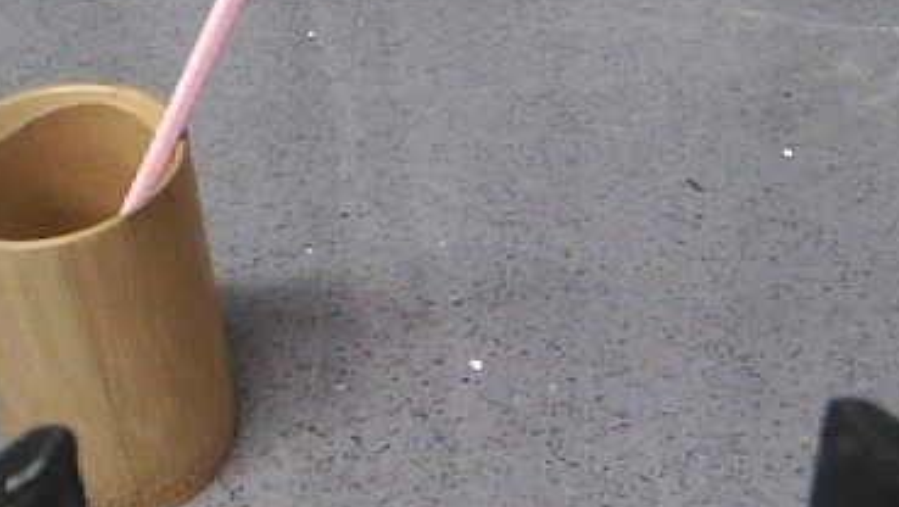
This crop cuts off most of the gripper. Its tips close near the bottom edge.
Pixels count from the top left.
Find the left/right offset of the bamboo holder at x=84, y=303 relative to the tips of the gripper.
A. right 0.107 m
B. left 0.107 m
B
What's the sideways correction so the jaws line up with the pale pink chopstick?
A. left 0.070 m
B. right 0.070 m
A
How far forward of the tool tip is the pale pink chopstick, along the tool axis?
A. 0.392 m
B. 0.620 m
C. 0.248 m
D. 0.981 m
C
